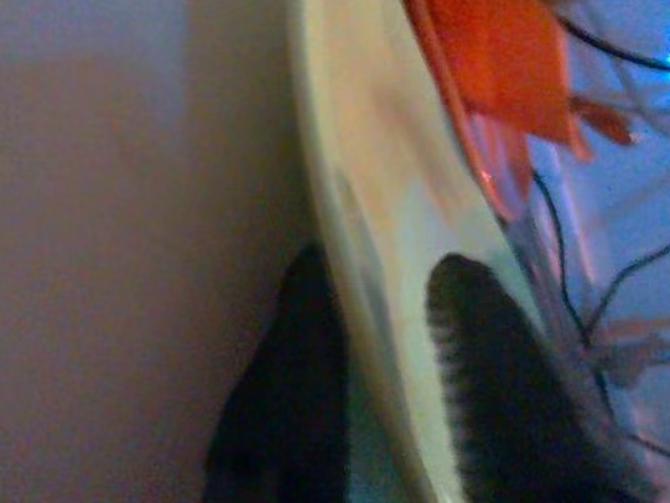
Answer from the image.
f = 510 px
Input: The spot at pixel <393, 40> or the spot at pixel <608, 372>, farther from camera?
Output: The spot at pixel <608, 372>.
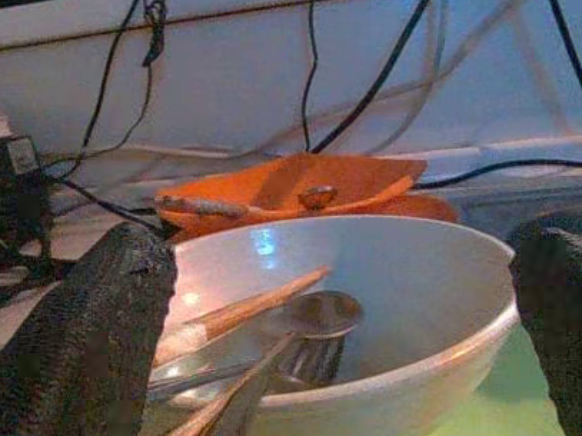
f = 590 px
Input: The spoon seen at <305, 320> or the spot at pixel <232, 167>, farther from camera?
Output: The spot at pixel <232, 167>.
